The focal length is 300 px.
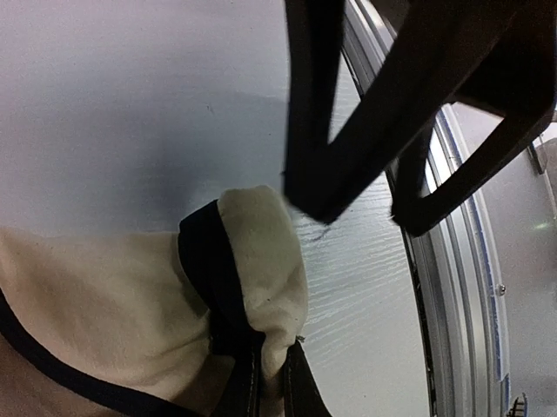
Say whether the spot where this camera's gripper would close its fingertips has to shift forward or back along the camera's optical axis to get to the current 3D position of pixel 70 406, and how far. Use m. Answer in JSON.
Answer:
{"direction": "back", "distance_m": 0.026}

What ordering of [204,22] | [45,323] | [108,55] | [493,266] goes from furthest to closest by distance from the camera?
1. [493,266]
2. [204,22]
3. [108,55]
4. [45,323]

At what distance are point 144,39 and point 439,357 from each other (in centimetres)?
26.9

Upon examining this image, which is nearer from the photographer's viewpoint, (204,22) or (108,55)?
(108,55)

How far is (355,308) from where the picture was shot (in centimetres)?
14.4

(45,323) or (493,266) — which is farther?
(493,266)

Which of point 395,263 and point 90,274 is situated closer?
point 90,274

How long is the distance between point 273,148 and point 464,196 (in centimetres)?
9.2

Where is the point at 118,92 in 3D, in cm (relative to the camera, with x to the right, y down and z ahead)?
(-7.0, -5.1, 11.9)

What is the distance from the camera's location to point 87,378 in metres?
0.07

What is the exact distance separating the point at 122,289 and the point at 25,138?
79mm

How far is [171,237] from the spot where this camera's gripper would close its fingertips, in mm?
54

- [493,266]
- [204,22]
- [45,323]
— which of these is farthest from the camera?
[493,266]

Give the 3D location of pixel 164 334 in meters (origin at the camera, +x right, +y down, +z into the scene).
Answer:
(-0.034, 0.043, 0.086)

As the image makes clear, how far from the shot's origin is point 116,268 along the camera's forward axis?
0.09 metres

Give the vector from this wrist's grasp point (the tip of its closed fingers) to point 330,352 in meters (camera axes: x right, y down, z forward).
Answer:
(0.029, 0.020, 0.037)

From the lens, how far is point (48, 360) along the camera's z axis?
0.225ft

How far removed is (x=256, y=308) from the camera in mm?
84

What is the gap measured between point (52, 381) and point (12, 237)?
5.2 centimetres

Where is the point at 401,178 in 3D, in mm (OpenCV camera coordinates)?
(54, -10, 114)

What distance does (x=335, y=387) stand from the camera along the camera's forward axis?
0.13m

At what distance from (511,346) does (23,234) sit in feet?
1.18

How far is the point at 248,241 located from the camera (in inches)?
3.53

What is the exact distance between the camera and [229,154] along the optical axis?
13.6cm

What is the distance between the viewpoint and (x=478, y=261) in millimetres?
193

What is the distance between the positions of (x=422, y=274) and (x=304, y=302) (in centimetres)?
12.4

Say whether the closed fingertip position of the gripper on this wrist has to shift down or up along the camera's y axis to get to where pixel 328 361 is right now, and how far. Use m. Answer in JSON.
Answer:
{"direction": "down", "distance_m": 0.025}
